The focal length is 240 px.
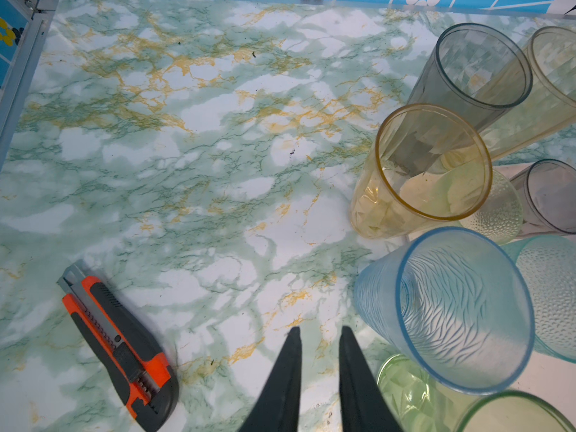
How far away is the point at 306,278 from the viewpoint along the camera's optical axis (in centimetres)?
27.0

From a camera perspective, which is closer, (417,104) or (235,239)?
(417,104)

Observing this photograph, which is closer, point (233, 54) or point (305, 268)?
point (305, 268)

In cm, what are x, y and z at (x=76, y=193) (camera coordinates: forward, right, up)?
(29.9, -22.9, 2.5)

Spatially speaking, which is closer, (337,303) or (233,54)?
(337,303)

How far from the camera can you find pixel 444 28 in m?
0.360

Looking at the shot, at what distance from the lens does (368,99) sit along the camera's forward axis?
326mm

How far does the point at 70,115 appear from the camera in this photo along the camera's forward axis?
0.324 meters

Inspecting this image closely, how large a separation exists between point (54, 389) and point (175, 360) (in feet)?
0.324

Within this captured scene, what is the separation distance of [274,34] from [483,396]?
43.6cm

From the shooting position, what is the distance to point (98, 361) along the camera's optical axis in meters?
0.258

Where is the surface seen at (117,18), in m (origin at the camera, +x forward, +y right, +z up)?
(0.363, -0.239, 0.264)

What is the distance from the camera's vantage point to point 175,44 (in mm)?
351

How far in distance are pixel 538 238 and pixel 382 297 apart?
0.126m

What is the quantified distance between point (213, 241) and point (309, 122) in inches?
7.24

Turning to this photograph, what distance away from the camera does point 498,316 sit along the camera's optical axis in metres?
0.145

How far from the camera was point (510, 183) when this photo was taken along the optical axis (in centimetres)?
20.3
